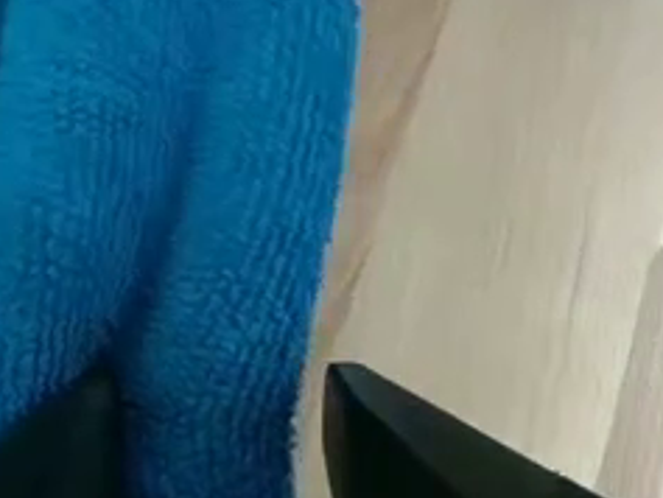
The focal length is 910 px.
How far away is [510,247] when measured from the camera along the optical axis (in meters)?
0.14

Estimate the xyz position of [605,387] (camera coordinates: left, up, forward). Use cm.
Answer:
(-3.8, -2.0, 14.3)

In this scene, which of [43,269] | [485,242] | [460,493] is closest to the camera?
[460,493]

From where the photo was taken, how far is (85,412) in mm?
87

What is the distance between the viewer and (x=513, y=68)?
0.15 metres

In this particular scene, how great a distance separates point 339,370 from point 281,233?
17 millimetres

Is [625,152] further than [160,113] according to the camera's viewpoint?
Yes

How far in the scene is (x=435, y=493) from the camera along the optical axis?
7.8 cm

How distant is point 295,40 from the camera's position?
4.43 inches

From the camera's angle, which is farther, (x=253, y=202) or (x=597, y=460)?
(x=597, y=460)

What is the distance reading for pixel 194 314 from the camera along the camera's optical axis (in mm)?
102

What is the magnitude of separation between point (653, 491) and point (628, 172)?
1.87 inches

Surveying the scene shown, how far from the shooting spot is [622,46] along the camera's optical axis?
15.5 centimetres

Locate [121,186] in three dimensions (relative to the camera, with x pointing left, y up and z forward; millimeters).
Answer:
(24, 7, 101)

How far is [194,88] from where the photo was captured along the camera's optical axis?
107 millimetres

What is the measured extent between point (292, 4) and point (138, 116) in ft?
0.08

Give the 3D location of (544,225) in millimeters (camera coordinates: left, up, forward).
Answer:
(-30, 3, 144)

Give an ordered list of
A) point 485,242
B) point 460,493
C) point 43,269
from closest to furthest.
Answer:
point 460,493, point 43,269, point 485,242

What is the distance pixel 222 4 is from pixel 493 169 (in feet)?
0.17

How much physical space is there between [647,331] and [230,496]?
7.6 cm

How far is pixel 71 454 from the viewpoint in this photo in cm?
7.7

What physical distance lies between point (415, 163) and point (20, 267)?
0.206 ft

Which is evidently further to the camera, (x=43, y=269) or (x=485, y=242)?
(x=485, y=242)
